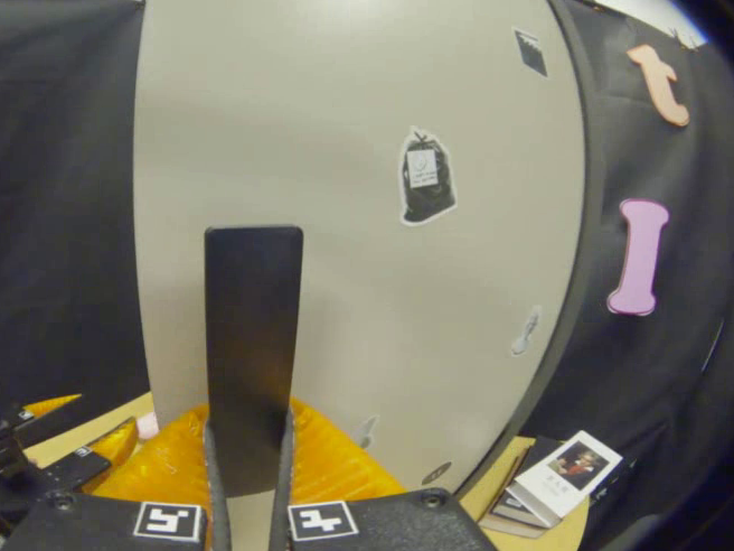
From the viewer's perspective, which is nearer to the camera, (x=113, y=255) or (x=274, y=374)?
(x=274, y=374)

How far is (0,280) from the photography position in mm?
580

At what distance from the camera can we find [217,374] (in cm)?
10.0

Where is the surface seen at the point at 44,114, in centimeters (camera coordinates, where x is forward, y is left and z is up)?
(52.9, 74.7, 47.1)

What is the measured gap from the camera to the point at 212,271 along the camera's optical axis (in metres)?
0.092

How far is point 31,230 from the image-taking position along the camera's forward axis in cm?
60.3

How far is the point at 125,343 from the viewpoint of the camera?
809mm

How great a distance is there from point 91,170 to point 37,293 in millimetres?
404

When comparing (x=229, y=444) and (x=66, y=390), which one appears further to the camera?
(x=66, y=390)

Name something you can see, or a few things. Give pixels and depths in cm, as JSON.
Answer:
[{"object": "dark upright door handle", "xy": [253, 349], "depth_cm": 10.4}]

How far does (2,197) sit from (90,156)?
0.279 metres

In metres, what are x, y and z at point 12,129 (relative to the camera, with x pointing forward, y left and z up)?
(0.485, 0.825, 0.431)

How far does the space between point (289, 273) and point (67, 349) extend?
3.120 feet

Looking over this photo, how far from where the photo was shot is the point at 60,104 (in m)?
0.547

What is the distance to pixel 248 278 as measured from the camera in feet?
0.319

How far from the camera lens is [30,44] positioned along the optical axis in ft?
1.310

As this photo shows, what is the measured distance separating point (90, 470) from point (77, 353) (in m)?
0.629

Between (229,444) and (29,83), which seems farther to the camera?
(29,83)
